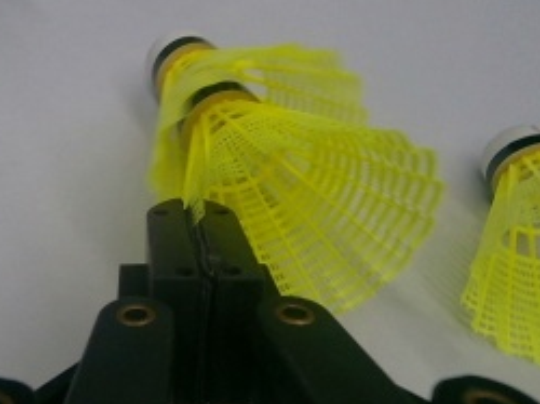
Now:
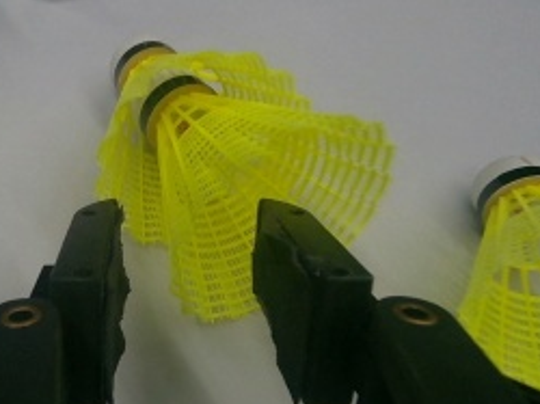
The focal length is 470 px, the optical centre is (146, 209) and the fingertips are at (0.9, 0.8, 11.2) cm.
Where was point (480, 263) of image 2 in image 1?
[489, 228]
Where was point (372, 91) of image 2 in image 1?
[381, 61]
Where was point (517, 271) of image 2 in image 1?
[524, 236]
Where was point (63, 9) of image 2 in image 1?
out of view
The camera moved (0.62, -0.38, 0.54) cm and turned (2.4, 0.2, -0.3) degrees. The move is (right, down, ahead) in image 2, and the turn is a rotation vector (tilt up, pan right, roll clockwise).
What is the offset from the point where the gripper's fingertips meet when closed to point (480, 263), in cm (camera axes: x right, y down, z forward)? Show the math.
Same point in image 1: (489, 228)
Lens distortion: small
Without the rotation = (489, 228) rotated by (-2.4, -0.2, 0.3) degrees = (487, 249)
Disparity in y = 249 - 263 = -14 px
Pixels from centre = 249 - 209 = 40 px
Depth = (focal length * move down - pixels from centre * move ahead) / disparity = (470 * (-0.38) - 40 * 0.54) / (-14) = (-178.6 - 21.6) / (-14) = -200.2 / (-14) = 14.3 cm
Right of the camera = (x - centre x) * depth / focal length = (480 - 146) * 14.3 / 470 = 10.2 cm
Down from the camera = (y - centre y) * depth / focal length = (263 - 209) * 14.3 / 470 = 1.6 cm
From the fingertips = (right, down, depth) - fingertips = (10.2, 1.6, 14.3) - (0.9, 0.8, 11.2) = (9.3, 0.8, 3.1) cm
If I closed now, would that point be between the fingertips? no
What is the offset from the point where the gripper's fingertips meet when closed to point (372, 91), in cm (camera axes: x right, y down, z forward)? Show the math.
Same point in image 1: (381, 61)
Lens distortion: small
Without the rotation = (381, 61) rotated by (-2.4, -0.2, 0.3) degrees = (377, 84)
Disparity in y = 84 - 91 = -7 px, too small to triangulate
Depth: about 21.0 cm
Right of the camera = (x - centre x) * depth / focal length = (372 - 146) * 21.0 / 470 = 10.1 cm
Down from the camera = (y - centre y) * depth / focal length = (91 - 209) * 21.0 / 470 = -5.3 cm
From the fingertips = (right, down, depth) - fingertips = (10.1, -5.3, 21.0) - (0.9, 0.8, 11.2) = (9.2, -6.1, 9.8) cm
If I closed now, would that point be between the fingertips? no
